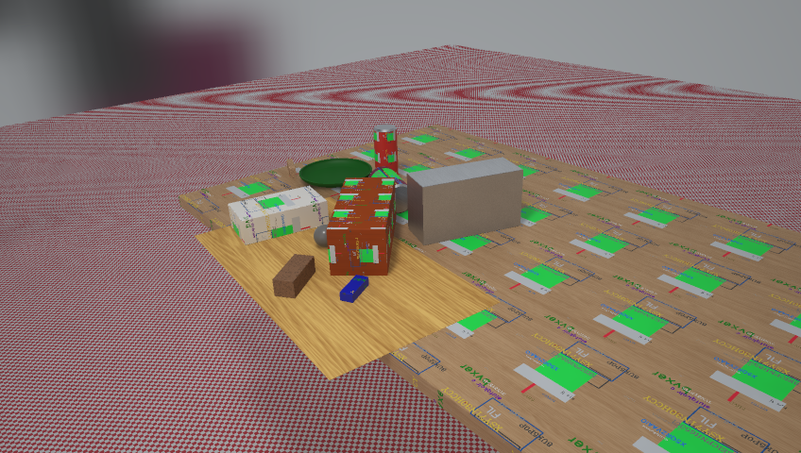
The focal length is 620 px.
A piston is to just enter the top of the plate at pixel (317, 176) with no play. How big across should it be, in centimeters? 16.6cm
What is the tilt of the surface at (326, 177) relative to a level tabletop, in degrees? 6 deg
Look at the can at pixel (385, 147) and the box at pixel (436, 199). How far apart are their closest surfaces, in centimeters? 22.8cm
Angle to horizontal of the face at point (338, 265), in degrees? 90 deg
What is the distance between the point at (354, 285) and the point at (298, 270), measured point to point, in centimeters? 9.8cm
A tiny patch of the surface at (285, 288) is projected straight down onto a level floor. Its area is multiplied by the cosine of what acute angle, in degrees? 90 deg
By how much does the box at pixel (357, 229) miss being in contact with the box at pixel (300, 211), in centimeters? 3.5cm
